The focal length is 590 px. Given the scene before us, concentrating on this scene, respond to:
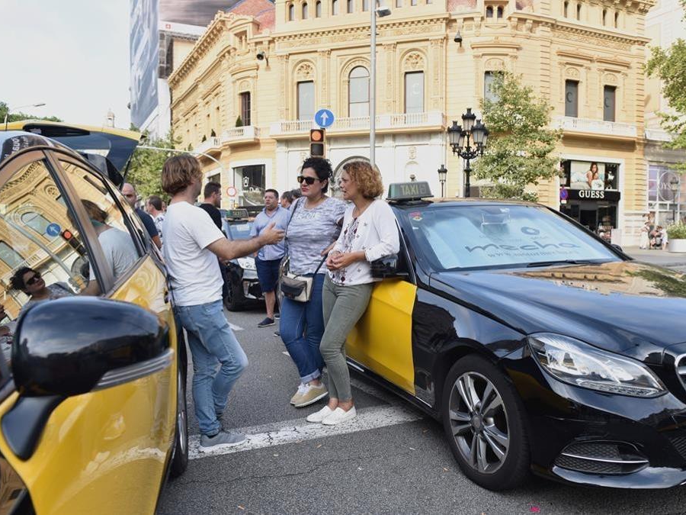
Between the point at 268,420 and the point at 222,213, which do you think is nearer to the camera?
the point at 268,420

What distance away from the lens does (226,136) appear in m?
37.4

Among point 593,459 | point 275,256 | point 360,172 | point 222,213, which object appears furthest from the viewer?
point 222,213

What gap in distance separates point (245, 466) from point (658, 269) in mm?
2911

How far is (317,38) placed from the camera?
3413 centimetres

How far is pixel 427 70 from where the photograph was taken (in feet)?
106

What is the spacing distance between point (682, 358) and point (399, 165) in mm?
30814

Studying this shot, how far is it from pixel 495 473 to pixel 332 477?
0.88 m

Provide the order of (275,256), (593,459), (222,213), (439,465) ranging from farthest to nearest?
(222,213) > (275,256) > (439,465) > (593,459)

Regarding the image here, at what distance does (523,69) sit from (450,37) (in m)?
4.29

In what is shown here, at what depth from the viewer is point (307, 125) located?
34.3m

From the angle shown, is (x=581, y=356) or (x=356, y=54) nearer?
(x=581, y=356)

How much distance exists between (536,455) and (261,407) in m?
2.38

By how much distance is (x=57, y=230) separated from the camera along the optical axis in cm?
197

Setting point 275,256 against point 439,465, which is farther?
point 275,256

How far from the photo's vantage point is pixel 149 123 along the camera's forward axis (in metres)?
74.4

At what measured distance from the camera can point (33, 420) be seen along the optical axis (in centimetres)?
115

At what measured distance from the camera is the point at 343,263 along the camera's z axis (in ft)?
12.6

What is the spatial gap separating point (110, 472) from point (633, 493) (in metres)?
2.54

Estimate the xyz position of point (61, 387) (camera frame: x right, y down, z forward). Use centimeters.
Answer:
(-51, 23, 109)

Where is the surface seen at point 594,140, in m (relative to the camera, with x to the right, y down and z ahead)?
(14.38, -6.66, 33.46)

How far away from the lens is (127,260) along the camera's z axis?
8.26 feet

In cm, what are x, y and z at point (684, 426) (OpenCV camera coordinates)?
(140, 69, 239)
